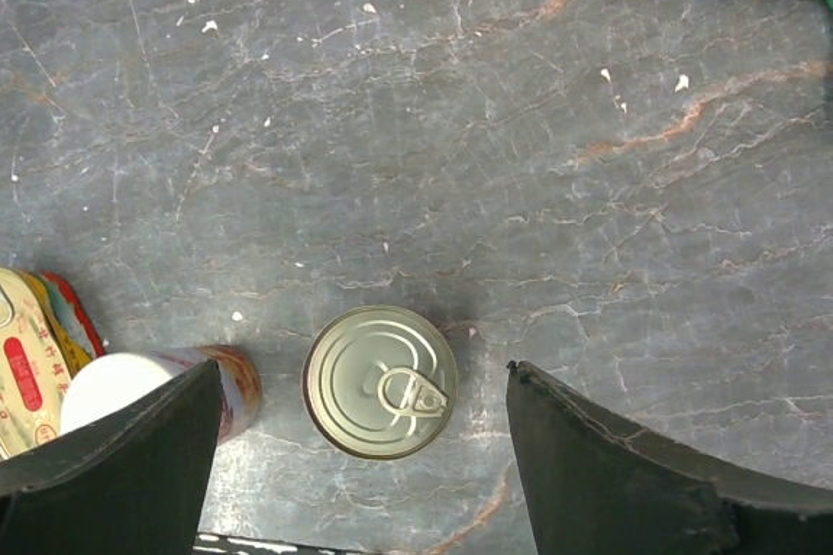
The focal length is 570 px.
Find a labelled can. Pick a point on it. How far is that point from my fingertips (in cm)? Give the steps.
Where the fingertips would meet: pixel (362, 381), depth ≈ 14.9 cm
Labelled can: pixel (380, 384), depth ≈ 26.9 cm
Ahead = object depth - fingertip depth = 26.9 - 14.9 = 12.0 cm
Right of the fingertips ≈ 0.7 cm
Down from the fingertips ≈ 1.5 cm
Total distance = √(ahead² + right² + down²) = √(12.0² + 0.7² + 1.5²) = 12.1 cm
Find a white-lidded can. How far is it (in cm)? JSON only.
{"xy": [116, 380], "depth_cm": 26.7}
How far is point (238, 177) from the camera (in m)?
0.39
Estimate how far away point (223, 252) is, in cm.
38.8
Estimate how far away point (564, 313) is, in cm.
36.2
